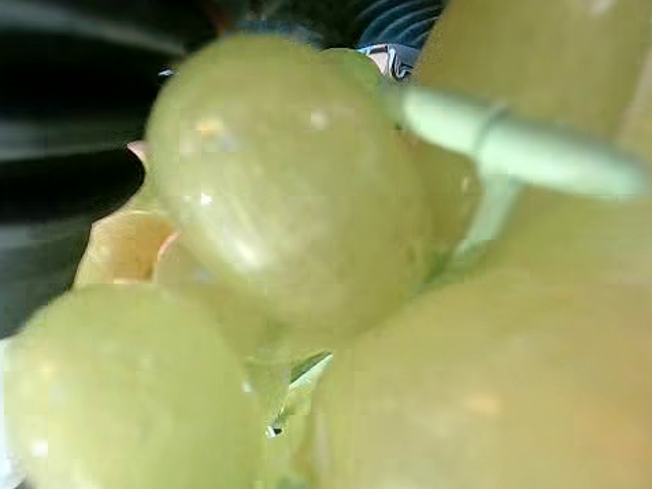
1. Is the surface at (65,151) less than 0.1 metres away from where the picture was taken? True or false?
true
2. distance the surface at (10,170) and the surface at (273,295)
0.041 metres
3. distance camera the surface at (273,295)
0.065 metres
